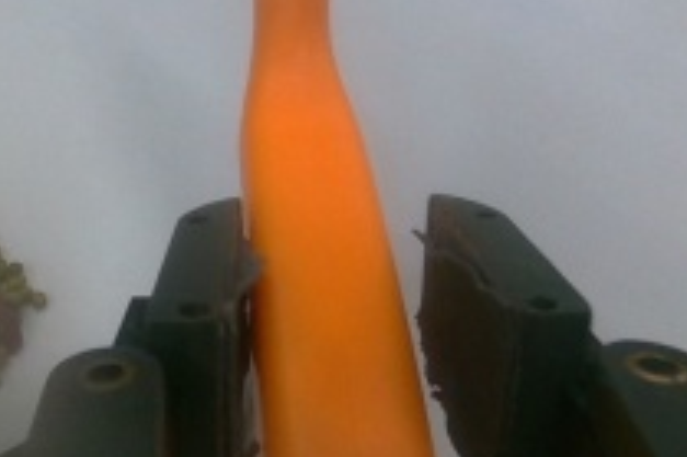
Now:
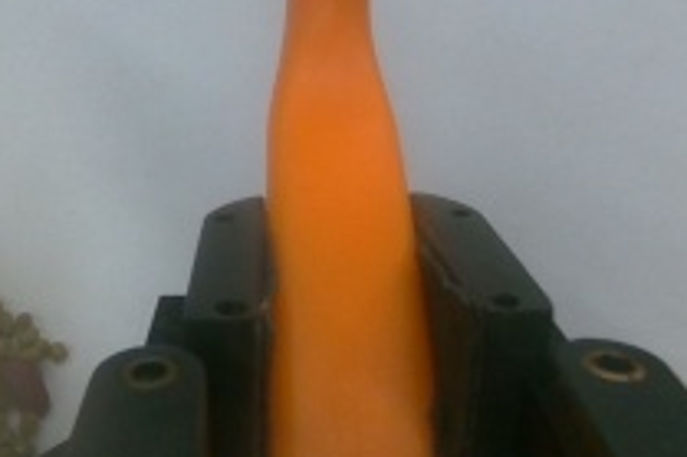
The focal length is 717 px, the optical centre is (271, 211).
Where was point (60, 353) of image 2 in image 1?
[41, 301]
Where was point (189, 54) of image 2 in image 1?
[214, 53]
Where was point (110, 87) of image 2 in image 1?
[136, 75]
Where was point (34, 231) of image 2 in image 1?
[42, 193]
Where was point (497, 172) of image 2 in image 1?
[486, 192]
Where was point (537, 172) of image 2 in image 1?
[526, 197]
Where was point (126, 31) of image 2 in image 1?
[162, 27]
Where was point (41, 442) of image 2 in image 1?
[5, 379]
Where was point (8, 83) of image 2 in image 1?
[48, 63]
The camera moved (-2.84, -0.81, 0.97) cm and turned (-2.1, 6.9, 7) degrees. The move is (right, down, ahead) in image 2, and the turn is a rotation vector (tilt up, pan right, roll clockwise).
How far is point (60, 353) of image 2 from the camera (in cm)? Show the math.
Same point in image 1: (41, 301)
Lens distortion: small
Corrected for the turn = (41, 301) rotated by (2.1, -6.9, -7) degrees = (-45, 312)
Parallax in x = -45 - 60 = -105 px
Pixels from centre = -45 - 271 = -316 px
Depth = (focal length × move right - pixels from centre × move ahead) / parallax = (717 × (-2.84) - (-316) × 0.97) / (-105) = (-2036.28 - (-306.52)) / (-105) = -1729.76 / (-105) = 16.5 cm
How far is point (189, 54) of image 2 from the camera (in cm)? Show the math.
Same point in image 1: (214, 53)
Lens distortion: small
Corrected for the turn = (214, 53) rotated by (2.1, -6.9, -7) degrees = (104, 36)
Parallax in x = 104 - 189 = -85 px
Pixels from centre = 104 - 271 = -167 px
Depth = (focal length × move right - pixels from centre × move ahead) / parallax = (717 × (-2.84) - (-167) × 0.97) / (-85) = (-2036.28 - (-161.99)) / (-85) = -1874.29 / (-85) = 22.1 cm
